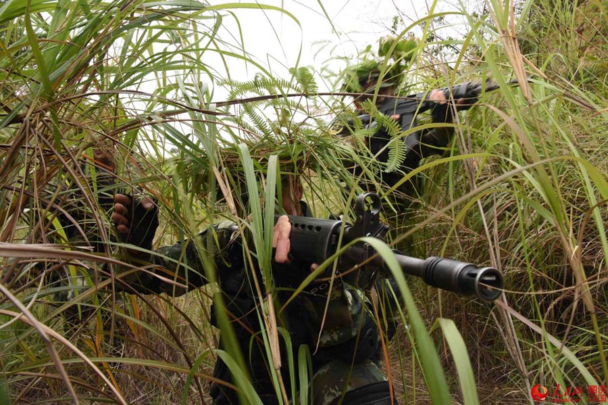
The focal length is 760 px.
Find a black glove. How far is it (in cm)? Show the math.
Location: (140, 224)
Opposite edges: (140, 247), (141, 199)
Apparent size = √((141 - 140)² + (247 - 199)²) = 48 px
Actual size ≈ 10.7 cm
Depth = focal length · actual size / apparent size = 760 · 10.7 / 48 = 169.4 cm
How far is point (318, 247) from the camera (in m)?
1.442
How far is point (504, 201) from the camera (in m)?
1.957
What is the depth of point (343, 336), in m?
1.757
